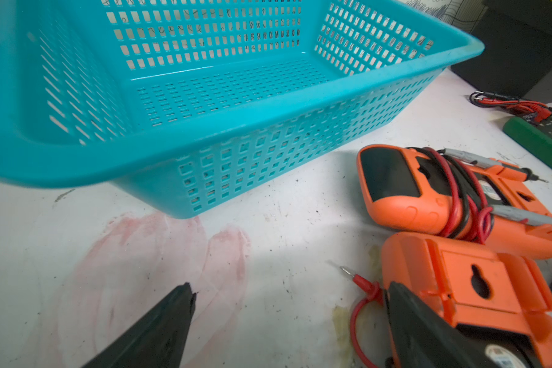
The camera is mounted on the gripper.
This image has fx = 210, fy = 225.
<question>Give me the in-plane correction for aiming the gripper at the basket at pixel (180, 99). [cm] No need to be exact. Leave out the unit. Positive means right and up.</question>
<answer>(-13, +6)</answer>
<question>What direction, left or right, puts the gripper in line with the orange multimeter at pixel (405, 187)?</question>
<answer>right</answer>
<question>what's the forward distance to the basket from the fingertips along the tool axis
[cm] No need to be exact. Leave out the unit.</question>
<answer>19</answer>
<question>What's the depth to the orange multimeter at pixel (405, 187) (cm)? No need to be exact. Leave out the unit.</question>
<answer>16</answer>
